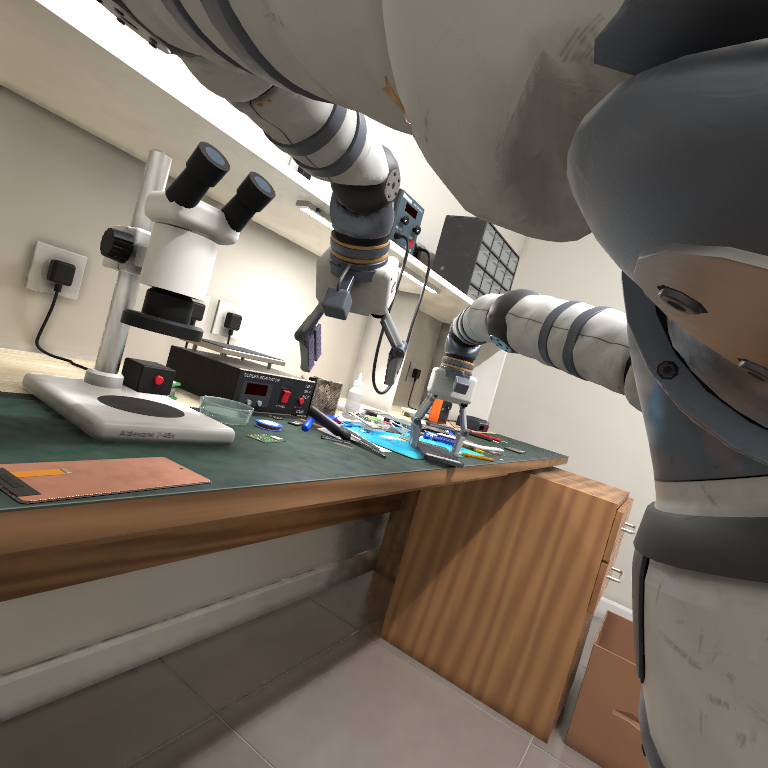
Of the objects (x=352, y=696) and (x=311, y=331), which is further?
(x=352, y=696)

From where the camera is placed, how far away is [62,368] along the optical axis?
0.79 metres

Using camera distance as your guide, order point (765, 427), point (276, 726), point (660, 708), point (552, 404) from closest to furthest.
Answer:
1. point (765, 427)
2. point (660, 708)
3. point (276, 726)
4. point (552, 404)

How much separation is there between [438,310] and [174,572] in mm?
1218

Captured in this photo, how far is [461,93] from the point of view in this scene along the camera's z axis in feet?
0.21

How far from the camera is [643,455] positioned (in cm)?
231.9

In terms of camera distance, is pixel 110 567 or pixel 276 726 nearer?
pixel 110 567

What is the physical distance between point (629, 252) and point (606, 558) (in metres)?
1.46

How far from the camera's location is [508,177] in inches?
3.13

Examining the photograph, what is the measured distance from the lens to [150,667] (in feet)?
4.01

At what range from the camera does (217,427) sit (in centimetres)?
56.5

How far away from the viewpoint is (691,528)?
0.624 ft

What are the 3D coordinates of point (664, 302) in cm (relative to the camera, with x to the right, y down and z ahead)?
(4.6, -1.3, 7.9)

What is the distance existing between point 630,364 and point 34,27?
737 mm

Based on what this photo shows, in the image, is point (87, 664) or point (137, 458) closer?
point (137, 458)

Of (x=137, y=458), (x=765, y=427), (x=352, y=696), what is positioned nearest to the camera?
(x=765, y=427)

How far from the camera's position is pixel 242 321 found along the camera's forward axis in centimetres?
122.4

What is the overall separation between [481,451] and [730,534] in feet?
3.35

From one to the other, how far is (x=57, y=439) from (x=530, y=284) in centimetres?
258.9

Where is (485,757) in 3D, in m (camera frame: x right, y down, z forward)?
(0.259, 0.953, 1.231)

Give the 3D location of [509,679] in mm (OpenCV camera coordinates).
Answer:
(368, 866, 1412)

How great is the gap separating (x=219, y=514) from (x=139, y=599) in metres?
0.97

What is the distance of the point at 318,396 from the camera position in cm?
100.4
